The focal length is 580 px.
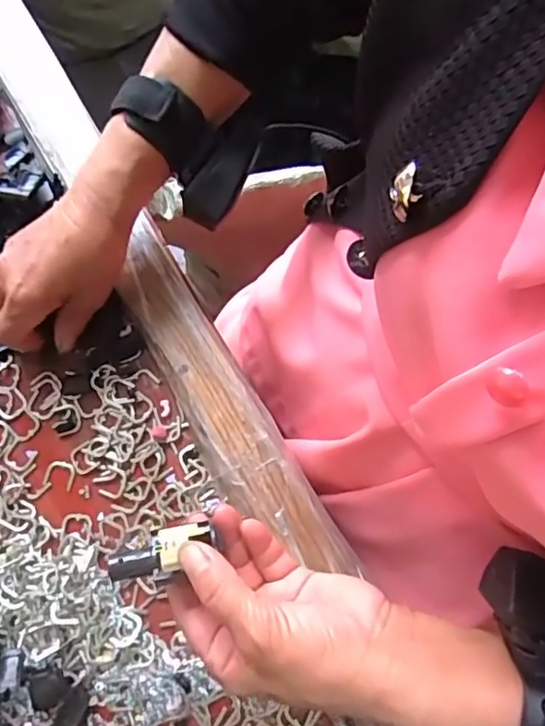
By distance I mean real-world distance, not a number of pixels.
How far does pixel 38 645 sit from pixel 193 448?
0.14 metres

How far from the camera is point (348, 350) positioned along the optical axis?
33.1 cm

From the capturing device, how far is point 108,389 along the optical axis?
1.272ft

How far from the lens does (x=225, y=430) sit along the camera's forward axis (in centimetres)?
36.6

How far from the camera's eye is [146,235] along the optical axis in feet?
1.35

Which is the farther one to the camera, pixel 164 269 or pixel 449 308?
pixel 164 269

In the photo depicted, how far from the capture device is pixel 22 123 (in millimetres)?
438

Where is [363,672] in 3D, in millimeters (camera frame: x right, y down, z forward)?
(37, 128, 239)

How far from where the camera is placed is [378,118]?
0.26 m

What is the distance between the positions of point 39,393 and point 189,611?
188mm

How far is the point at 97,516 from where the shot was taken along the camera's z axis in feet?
1.21

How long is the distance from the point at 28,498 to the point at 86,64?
3.757ft

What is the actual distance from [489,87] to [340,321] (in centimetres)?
17.1

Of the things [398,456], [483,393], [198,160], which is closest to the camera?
[483,393]

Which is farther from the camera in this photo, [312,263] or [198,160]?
[312,263]

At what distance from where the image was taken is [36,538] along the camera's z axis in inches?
14.32

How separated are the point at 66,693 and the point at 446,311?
12.00 inches

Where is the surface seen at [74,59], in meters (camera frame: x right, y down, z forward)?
(-0.413, -0.632, 1.211)

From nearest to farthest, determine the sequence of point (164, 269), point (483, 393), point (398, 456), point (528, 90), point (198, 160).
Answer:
point (528, 90) → point (483, 393) → point (398, 456) → point (198, 160) → point (164, 269)

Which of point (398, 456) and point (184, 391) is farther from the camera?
point (184, 391)

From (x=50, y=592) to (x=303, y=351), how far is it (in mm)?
213

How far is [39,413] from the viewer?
387 millimetres

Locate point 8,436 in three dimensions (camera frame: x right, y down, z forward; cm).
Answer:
(-17.4, 4.8, 38.4)
